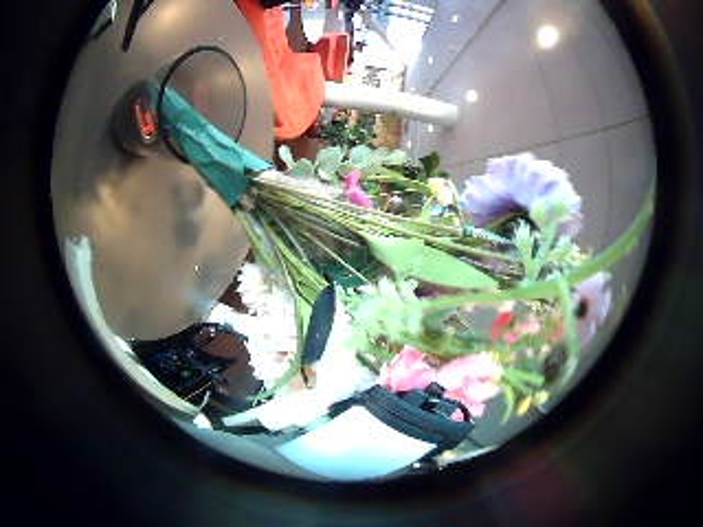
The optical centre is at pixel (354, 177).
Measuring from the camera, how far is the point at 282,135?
4.985ft

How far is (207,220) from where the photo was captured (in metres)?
0.36

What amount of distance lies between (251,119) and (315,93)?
206.5cm

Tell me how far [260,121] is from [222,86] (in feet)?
0.78

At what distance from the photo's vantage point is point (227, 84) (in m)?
0.36

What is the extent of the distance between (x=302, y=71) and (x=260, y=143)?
5.077 feet

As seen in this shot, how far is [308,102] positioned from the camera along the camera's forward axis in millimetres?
2100

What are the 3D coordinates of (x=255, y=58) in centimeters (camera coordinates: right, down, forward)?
(-34.5, -42.3, 44.3)

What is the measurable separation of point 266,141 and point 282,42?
3.640 ft

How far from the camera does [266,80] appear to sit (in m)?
0.55

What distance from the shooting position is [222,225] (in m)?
0.43

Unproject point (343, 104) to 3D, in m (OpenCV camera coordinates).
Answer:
(-0.213, -1.503, 3.182)

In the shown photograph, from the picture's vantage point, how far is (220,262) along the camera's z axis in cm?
41.0

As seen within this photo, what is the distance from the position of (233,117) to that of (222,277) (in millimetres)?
533

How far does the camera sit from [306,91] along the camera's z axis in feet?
6.36

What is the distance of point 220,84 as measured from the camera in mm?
335

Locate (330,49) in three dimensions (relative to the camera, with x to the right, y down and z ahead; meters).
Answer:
(-0.469, -2.555, 2.737)
